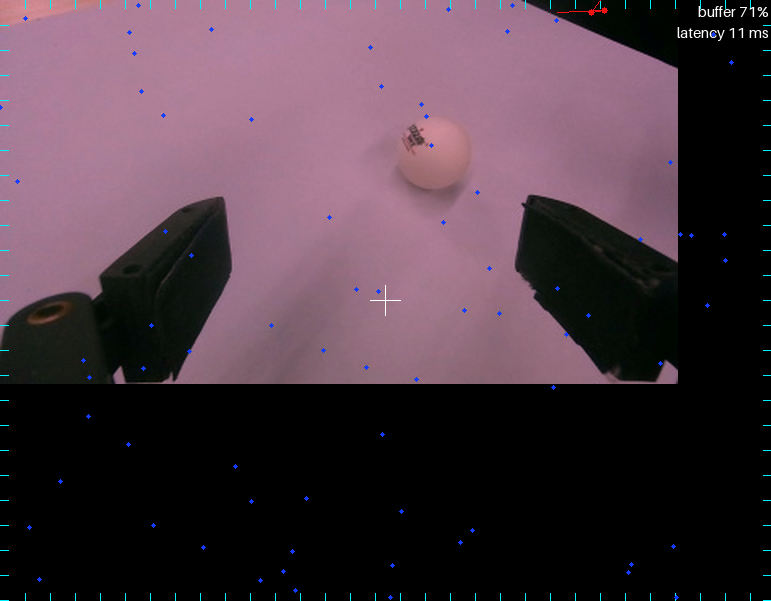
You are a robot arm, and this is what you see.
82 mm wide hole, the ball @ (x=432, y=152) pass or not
Yes
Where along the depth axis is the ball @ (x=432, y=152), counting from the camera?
176 mm
